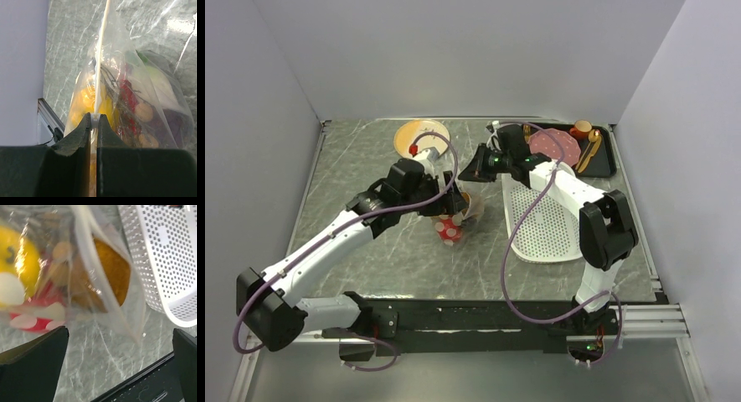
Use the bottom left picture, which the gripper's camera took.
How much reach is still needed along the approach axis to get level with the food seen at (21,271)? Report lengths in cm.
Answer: 5.5 cm.
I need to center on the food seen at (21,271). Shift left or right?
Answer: Left.
